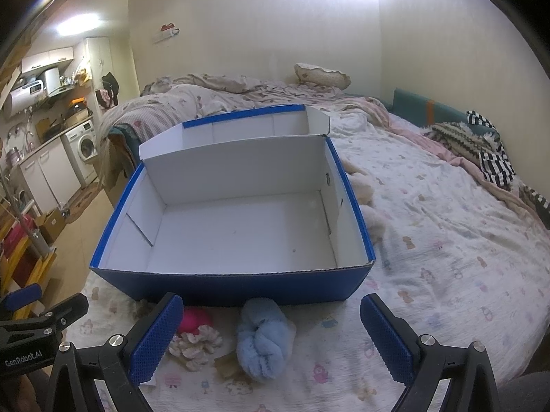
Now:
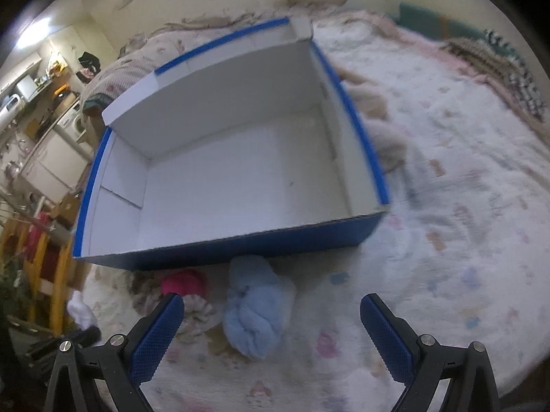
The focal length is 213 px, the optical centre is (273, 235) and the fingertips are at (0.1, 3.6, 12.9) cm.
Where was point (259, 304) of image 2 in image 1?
[273, 334]
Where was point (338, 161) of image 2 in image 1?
[332, 236]
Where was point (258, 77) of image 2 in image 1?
[278, 159]
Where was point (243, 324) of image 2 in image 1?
[258, 350]
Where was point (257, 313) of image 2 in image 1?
[272, 340]
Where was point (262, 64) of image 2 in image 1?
[285, 149]
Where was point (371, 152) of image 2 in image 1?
[362, 223]
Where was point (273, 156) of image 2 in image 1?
[280, 226]
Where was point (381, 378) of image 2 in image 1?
[367, 401]
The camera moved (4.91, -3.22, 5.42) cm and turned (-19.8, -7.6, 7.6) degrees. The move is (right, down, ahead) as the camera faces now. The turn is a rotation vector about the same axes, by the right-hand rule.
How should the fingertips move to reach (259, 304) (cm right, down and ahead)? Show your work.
Match in image 1: (273, 334)
Lens distortion: too large to triangulate
Depth ~ 17.1 cm
Right of the camera ~ -1.1 cm
Down from the camera ~ 5.8 cm
From the fingertips = (right, down, depth) - fingertips = (-1.1, 5.8, 17.1) - (0.1, 3.6, 12.9) = (-1.2, 2.2, 4.2) cm
Would the fingertips close on that exact spot? no
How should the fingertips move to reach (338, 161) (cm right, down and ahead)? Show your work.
Match in image 1: (332, 236)
Lens distortion: too large to triangulate
Depth ~ 23.7 cm
Right of the camera ~ 7.9 cm
Down from the camera ~ -8.9 cm
From the fingertips = (right, down, depth) - fingertips = (7.9, -8.9, 23.7) - (0.1, 3.6, 12.9) = (7.8, -12.5, 10.8) cm
Would the fingertips close on that exact spot? no
